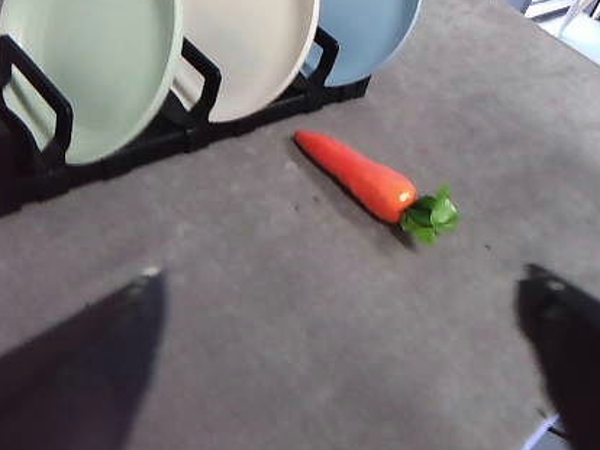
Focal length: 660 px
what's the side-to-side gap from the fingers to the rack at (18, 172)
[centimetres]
left: 23.8 centimetres
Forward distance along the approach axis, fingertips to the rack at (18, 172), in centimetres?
33.1 centimetres
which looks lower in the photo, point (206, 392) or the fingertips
point (206, 392)
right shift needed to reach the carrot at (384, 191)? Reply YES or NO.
YES
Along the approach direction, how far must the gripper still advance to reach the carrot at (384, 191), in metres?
0.403 metres
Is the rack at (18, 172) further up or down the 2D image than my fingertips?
up
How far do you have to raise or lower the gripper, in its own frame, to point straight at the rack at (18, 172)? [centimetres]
down: 10.8 centimetres
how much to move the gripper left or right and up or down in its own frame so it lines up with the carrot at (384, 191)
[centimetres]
right: 3.4 centimetres / down: 15.5 centimetres
